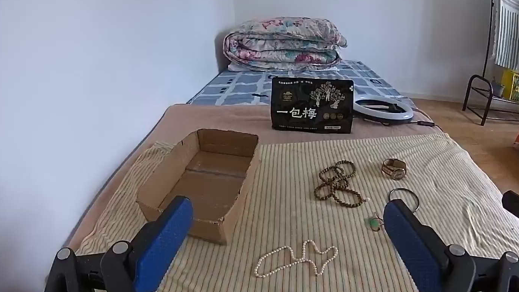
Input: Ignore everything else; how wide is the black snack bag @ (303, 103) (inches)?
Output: Probably around 5.9 in.
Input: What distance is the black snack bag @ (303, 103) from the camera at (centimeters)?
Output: 65.4 cm or so.
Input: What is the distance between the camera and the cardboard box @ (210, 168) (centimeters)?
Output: 49.3 cm or so.
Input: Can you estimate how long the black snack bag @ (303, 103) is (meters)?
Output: Probably 0.234 m.
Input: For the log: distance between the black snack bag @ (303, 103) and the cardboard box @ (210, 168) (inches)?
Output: About 12.3 in, straight-line.
